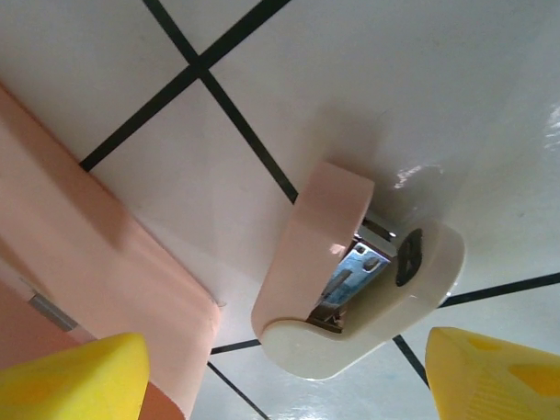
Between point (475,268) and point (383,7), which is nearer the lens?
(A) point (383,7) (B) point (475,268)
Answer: A
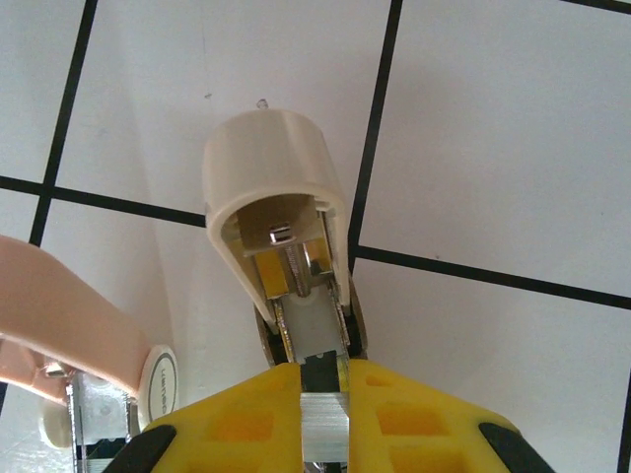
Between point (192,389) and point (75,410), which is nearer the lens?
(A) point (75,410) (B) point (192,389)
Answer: A
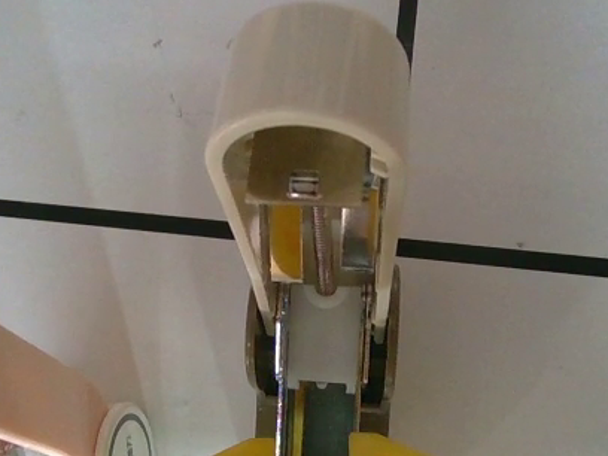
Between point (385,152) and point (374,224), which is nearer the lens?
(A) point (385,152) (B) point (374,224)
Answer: A
